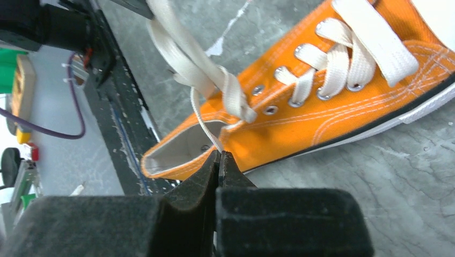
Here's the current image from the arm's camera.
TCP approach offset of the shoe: 0.6 inches
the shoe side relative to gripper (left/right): Right
